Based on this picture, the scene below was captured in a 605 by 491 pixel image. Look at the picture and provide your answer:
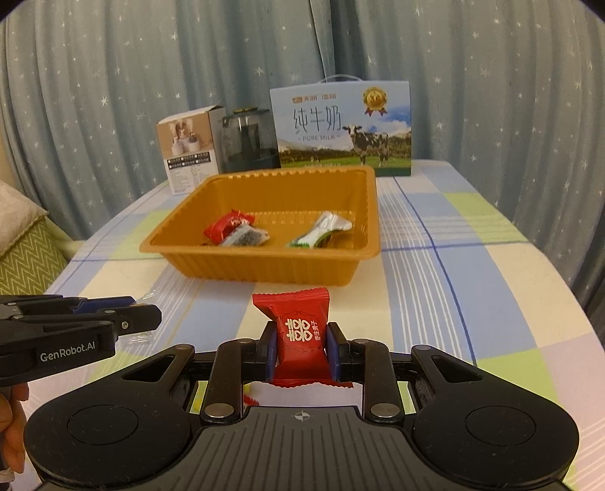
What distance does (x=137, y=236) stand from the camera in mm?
468

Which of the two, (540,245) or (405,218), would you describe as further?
(540,245)

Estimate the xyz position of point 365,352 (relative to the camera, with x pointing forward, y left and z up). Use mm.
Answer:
(87, -20, -30)

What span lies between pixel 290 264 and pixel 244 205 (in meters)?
0.216

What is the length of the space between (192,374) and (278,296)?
74mm

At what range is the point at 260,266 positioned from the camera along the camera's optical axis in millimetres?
294

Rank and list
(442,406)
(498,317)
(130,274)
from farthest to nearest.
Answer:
(130,274), (498,317), (442,406)

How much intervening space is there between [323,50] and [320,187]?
414 millimetres

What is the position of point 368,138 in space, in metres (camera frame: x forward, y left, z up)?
(0.516, -0.131, 0.245)

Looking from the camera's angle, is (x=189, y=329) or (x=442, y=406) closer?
(x=442, y=406)

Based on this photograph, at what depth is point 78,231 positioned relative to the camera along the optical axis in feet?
3.425

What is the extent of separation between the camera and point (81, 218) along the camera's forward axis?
0.996 metres

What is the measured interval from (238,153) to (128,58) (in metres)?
0.600

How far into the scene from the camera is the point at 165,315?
0.966ft

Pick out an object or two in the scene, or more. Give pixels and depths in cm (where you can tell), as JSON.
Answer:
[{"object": "cushioned seat", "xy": [23, 257]}, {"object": "red wrapped candy", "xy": [293, 308], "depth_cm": 14.4}]

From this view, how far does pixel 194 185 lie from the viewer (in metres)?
0.608

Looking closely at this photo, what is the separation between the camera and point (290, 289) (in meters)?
0.308

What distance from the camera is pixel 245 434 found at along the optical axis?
0.049 m
